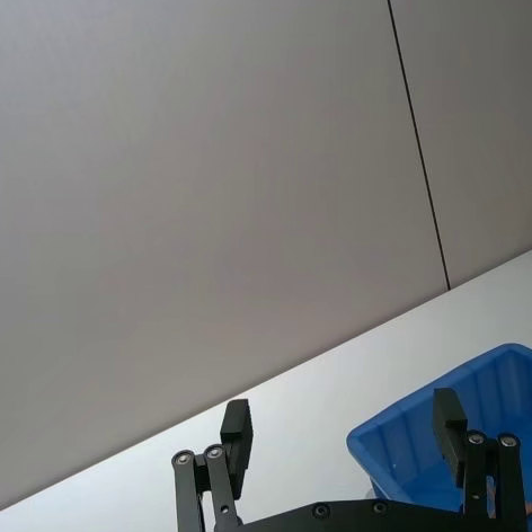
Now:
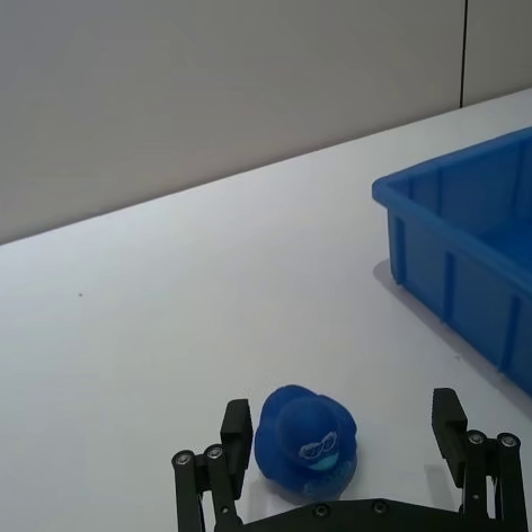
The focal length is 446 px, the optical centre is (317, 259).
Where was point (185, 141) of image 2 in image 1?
[210, 367]
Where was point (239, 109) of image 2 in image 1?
[252, 333]
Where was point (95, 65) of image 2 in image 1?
[135, 326]
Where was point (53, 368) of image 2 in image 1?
out of view
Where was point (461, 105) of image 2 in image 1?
[449, 287]
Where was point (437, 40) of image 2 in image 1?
[415, 242]
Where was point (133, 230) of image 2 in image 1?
[168, 461]
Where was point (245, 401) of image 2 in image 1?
on the gripper
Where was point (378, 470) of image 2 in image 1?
out of view
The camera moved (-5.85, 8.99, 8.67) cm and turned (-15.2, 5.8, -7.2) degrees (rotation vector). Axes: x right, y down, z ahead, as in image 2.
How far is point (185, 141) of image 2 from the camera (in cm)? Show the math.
In image 1: (210, 367)
Lens distortion: small
With the camera's turn undone = (210, 367) rotated by (15.2, -5.8, 7.2) degrees = (159, 231)
Disparity in y = 231 - 141 = 90 px
Pixels from centre = 231 - 259 = -28 px
Depth = (focal length * move down - pixels from centre * move ahead) / disparity = (446 * 8.99 - (-28) * 8.67) / 90 = (4009.54 - (-242.76)) / 90 = 4252.3 / 90 = 47.2 cm
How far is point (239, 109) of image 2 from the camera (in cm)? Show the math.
In image 1: (252, 333)
Lens distortion: small
With the camera's turn undone = (252, 333) rotated by (15.2, -5.8, 7.2) degrees = (204, 203)
Disparity in y = 203 - 109 = 94 px
Pixels from centre = 203 - 259 = -56 px
Depth = (focal length * move down - pixels from centre * move ahead) / disparity = (446 * 8.99 - (-56) * 8.67) / 94 = (4009.54 - (-485.52)) / 94 = 4495.06 / 94 = 47.8 cm
